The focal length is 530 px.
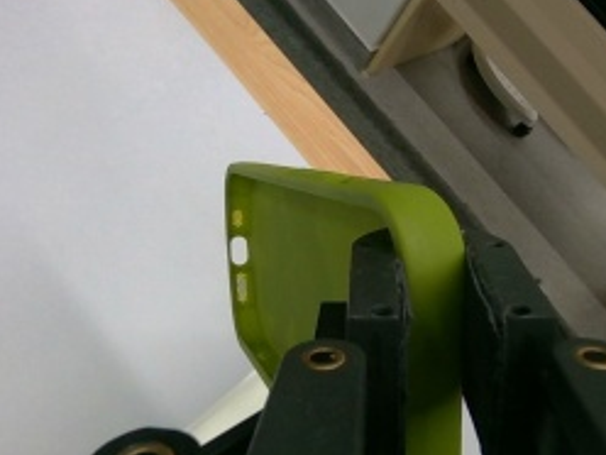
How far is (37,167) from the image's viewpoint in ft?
1.27

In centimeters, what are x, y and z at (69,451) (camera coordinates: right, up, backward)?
(-12.5, -12.2, -30.5)

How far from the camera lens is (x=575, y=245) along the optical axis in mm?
1691

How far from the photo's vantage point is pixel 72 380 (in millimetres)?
325

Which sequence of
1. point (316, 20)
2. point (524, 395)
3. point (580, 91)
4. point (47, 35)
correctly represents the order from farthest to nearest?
point (316, 20) → point (580, 91) → point (47, 35) → point (524, 395)

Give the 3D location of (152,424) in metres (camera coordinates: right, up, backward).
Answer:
(-0.088, -0.117, -0.327)

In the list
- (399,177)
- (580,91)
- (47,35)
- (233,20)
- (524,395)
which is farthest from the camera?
(399,177)

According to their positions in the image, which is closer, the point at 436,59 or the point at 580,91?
the point at 580,91

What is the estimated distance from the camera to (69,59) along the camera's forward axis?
447 millimetres

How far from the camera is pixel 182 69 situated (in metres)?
0.49

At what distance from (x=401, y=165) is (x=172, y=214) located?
1212mm

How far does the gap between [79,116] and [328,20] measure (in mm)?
1389

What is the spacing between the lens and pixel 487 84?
1930 mm

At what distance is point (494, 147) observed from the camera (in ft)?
5.89

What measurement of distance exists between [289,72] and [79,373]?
0.37 m

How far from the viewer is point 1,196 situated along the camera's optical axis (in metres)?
0.37

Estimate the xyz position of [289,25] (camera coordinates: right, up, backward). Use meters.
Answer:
(-0.035, 0.623, -1.679)

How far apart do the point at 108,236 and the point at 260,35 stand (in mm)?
312

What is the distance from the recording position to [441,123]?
5.696 ft

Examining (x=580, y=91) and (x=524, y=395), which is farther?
(x=580, y=91)

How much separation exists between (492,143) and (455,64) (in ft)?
1.24

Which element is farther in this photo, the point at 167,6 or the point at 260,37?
the point at 260,37

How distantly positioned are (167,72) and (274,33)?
1.23 m
